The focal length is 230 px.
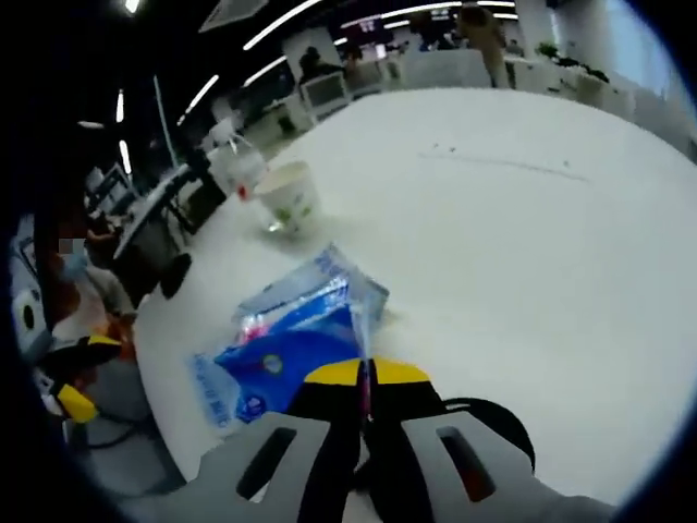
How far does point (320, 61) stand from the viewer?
1.789 metres

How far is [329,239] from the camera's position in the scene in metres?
0.272

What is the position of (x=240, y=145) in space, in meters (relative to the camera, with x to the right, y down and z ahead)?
(-0.152, -0.140, 0.242)

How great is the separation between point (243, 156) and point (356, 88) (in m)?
2.664

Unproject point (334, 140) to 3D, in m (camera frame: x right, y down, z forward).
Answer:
(-0.061, -0.290, 0.526)

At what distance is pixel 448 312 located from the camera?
168mm

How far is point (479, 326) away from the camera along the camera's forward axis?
0.151 meters

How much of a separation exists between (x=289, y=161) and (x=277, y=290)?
421 millimetres

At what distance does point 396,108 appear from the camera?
22.86 inches

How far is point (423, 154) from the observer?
34.0 cm

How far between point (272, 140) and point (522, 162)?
181.72 inches

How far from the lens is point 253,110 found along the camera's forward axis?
358.1 centimetres

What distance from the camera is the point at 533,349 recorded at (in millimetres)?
122

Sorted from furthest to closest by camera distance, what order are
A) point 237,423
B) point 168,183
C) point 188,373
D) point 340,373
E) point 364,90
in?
1. point 364,90
2. point 168,183
3. point 188,373
4. point 237,423
5. point 340,373

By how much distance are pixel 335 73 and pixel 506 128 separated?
83.61 inches

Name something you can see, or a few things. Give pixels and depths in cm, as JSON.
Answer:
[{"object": "cup", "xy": [286, 198], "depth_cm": 23.9}]

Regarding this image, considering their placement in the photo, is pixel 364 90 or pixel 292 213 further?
pixel 364 90

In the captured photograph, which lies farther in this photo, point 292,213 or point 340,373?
point 292,213
